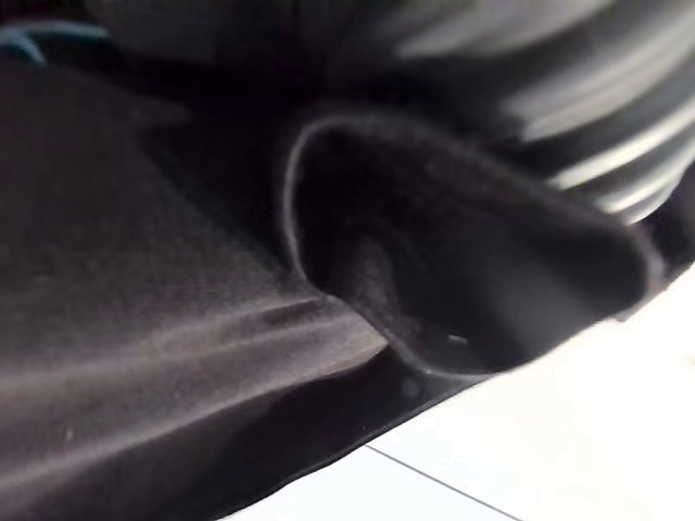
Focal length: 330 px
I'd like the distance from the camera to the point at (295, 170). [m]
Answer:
0.087 metres
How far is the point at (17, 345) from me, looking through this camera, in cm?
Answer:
6.9 centimetres
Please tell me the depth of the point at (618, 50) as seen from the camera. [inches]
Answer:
2.6 inches
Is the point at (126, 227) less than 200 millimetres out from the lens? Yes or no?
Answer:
Yes
